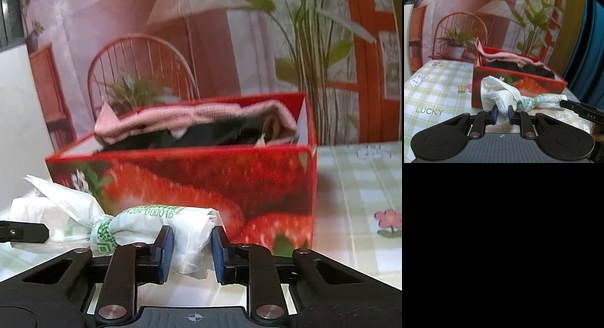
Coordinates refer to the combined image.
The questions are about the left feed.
Can you estimate how far the surface at (195, 285) is from the surface at (395, 16)? I need it in metres. Answer in JSON.
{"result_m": 0.629}

How far is the surface at (68, 213) from where the picture was taken? I need it in metres. Answer in JSON.
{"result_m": 0.214}

What is the distance between the camera and the dark fabric @ (204, 134)? I need it in metres. Answer in JSON.
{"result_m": 0.293}

What's the z-distance of the surface at (137, 139) from the camera? I need it in metres. Answer in JSON.
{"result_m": 0.355}

Would you say the surface at (195, 285) or the surface at (180, 136) is farther from the camera? Answer in JSON.
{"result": "surface at (180, 136)"}

The surface at (39, 133) vs the surface at (226, 221): is the first one farther from the camera? Answer in JSON.
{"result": true}

How far back from the lens is the surface at (395, 16)? I need it in metres. Answer in JSON.
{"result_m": 0.396}

